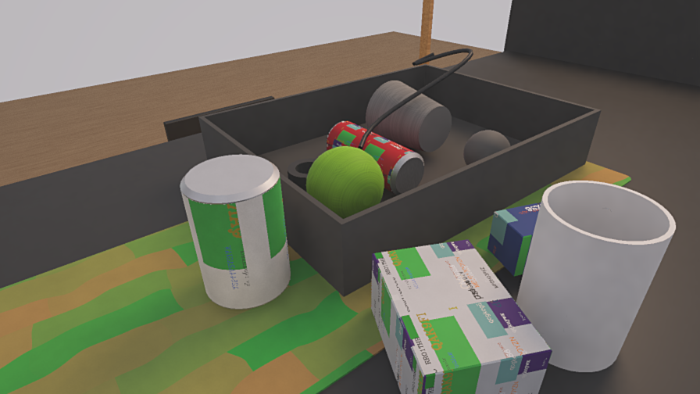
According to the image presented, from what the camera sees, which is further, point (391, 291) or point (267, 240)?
point (267, 240)

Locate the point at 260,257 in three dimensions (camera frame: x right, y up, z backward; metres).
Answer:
(-0.069, -0.047, -0.332)

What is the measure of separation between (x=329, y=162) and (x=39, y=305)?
27.8cm

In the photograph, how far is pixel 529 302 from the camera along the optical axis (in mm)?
310

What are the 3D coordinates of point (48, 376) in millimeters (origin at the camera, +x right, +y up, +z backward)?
(-213, -127, -304)

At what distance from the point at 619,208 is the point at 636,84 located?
731 millimetres

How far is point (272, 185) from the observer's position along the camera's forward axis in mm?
318

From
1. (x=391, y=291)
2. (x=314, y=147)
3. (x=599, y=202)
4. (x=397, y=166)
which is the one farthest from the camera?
(x=314, y=147)

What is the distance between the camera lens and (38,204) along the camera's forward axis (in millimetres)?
509

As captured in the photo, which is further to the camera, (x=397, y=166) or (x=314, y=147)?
(x=314, y=147)

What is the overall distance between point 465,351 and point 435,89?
1.848 feet

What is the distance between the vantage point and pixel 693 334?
0.330m

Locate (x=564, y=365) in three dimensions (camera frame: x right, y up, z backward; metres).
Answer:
(0.151, -0.119, -0.304)

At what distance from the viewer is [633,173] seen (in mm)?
552

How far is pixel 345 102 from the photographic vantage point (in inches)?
26.00

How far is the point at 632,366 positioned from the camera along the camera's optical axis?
307mm

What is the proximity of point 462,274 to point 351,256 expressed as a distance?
0.300 feet

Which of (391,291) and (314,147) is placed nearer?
(391,291)

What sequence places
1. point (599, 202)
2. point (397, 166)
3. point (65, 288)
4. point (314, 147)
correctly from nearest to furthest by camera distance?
1. point (599, 202)
2. point (65, 288)
3. point (397, 166)
4. point (314, 147)

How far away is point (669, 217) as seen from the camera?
0.268 metres

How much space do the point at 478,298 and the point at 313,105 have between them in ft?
1.381

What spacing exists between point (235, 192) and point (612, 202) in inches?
10.53

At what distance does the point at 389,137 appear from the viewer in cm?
58.8
